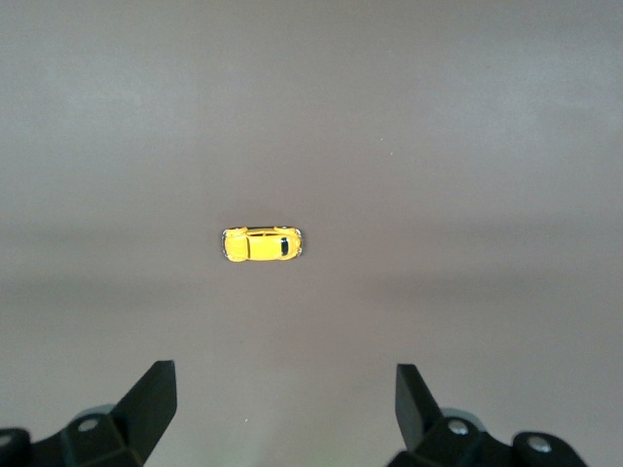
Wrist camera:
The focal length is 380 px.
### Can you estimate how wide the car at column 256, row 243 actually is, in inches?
approx. 1.8 in

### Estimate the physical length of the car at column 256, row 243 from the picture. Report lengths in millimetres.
approx. 111 mm

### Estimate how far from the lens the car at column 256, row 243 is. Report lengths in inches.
approx. 20.0 in

